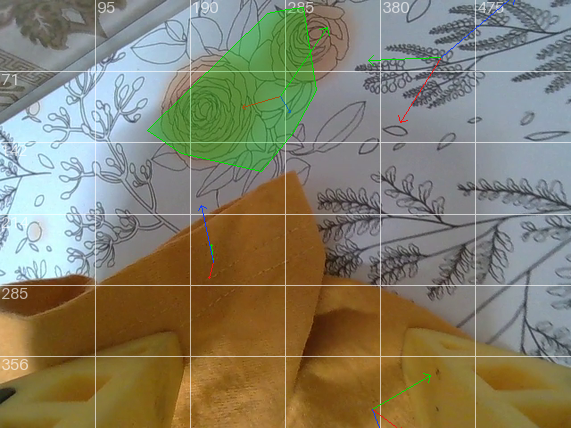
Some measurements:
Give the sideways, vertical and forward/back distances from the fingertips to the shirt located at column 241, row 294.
0.014 meters to the left, then 0.010 meters up, then 0.009 meters forward
